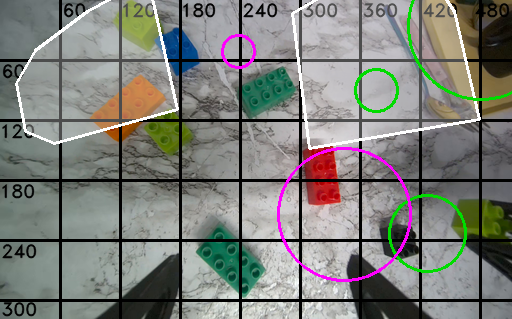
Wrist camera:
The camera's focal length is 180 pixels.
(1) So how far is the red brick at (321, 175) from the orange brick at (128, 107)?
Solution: 212 mm
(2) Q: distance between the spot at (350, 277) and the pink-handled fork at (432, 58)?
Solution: 359 mm
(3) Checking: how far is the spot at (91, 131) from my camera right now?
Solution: 177 mm
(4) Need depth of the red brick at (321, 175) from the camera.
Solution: 202 mm
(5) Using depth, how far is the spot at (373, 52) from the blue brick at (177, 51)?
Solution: 270 mm
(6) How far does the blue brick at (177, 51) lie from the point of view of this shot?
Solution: 184 mm
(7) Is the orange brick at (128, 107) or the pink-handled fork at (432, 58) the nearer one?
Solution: the orange brick
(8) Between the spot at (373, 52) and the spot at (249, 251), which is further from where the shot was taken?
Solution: the spot at (373, 52)
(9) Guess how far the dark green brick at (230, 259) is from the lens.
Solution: 171 mm
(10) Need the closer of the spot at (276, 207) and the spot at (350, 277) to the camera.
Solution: the spot at (350, 277)
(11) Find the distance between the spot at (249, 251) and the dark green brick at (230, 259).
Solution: 28 mm
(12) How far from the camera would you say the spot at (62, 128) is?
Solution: 172 mm
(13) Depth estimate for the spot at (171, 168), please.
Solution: 188 mm
